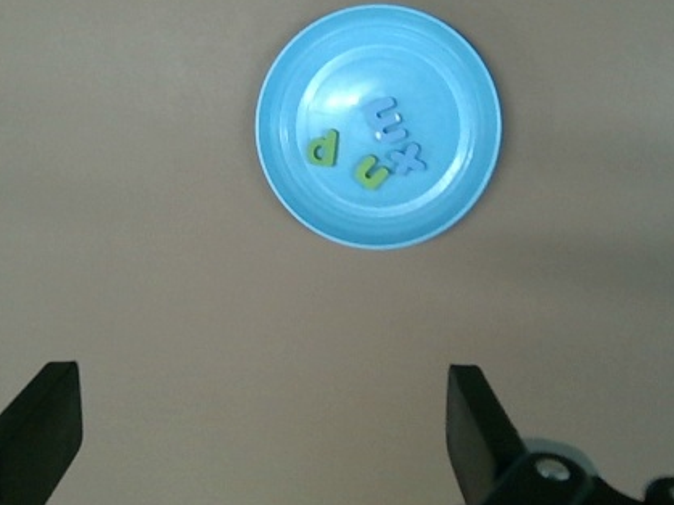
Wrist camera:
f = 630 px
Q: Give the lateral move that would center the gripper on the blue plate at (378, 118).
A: 7.3 centimeters to the right
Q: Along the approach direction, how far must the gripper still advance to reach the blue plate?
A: roughly 36.8 centimeters
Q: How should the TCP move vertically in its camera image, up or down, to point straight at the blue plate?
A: up
